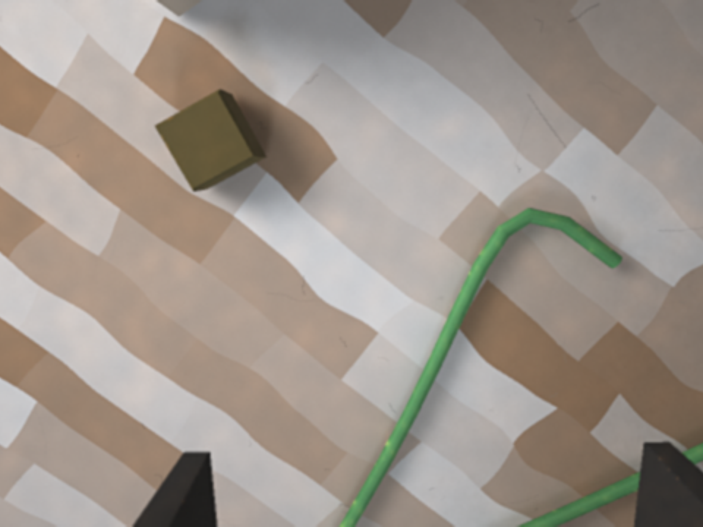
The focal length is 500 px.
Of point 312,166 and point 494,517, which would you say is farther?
point 494,517

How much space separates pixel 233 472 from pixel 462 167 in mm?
150

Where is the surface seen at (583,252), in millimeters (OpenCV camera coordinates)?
(86, -4, 179)

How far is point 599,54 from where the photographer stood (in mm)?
165

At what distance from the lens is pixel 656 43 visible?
164 mm

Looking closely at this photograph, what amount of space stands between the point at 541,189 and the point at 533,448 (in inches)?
4.07

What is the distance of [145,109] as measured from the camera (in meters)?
0.18

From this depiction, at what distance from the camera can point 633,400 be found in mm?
191

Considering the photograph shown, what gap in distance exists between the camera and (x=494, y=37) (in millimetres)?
166

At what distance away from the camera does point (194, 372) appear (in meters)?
0.20

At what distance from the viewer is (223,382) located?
0.20 metres

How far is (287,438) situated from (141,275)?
0.09m

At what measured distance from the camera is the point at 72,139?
18.0 centimetres

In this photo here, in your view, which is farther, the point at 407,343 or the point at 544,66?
the point at 407,343

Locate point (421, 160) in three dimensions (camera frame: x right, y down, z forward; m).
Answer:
(0.025, -0.037, 0.175)

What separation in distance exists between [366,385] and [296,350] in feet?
0.10

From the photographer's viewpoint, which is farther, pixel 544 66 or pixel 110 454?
pixel 110 454

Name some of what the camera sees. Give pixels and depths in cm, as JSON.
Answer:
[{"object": "block", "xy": [210, 141], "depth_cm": 16.2}]
